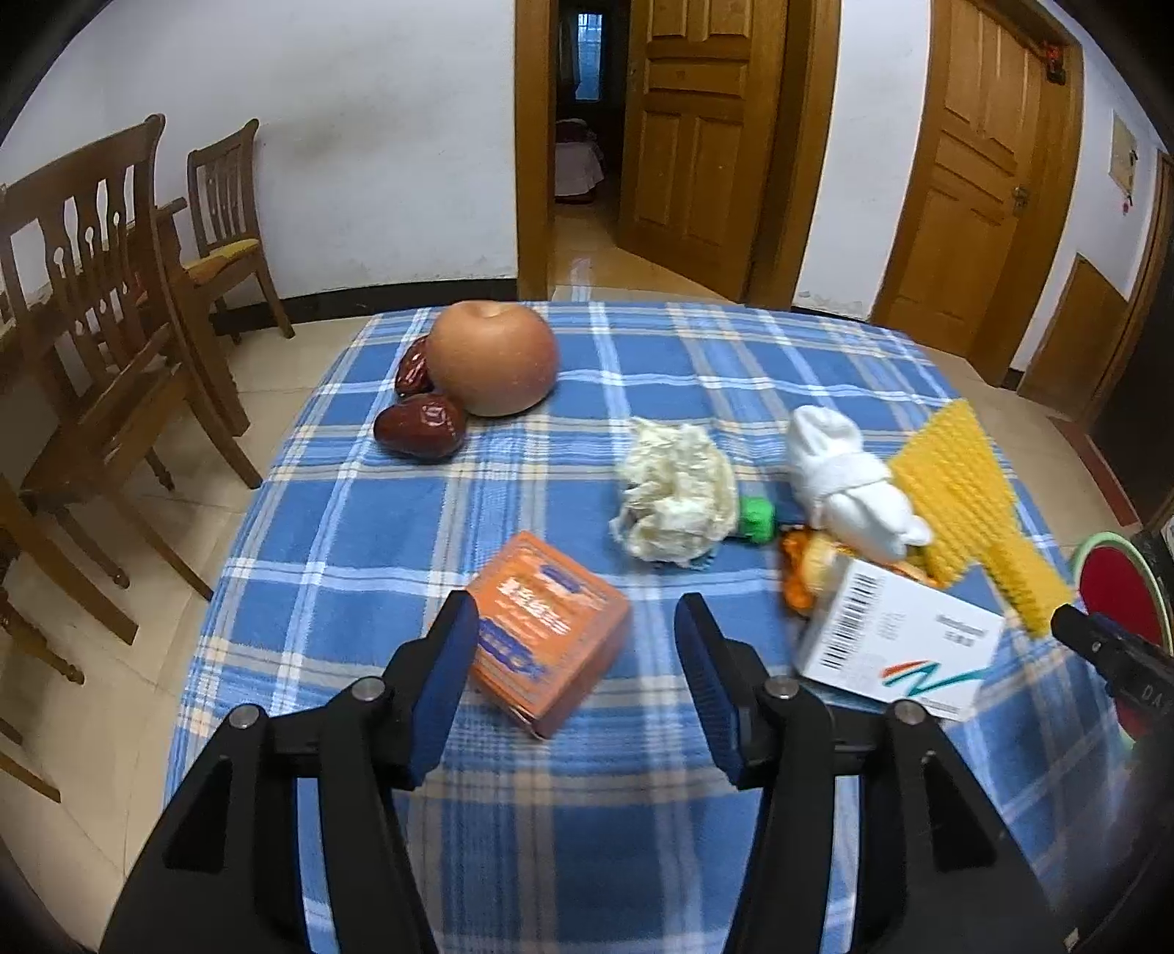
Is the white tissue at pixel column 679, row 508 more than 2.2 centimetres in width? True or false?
true
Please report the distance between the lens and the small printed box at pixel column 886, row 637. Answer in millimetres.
About 135 millimetres.
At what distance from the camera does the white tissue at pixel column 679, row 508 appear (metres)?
It's about 0.158 metres away.
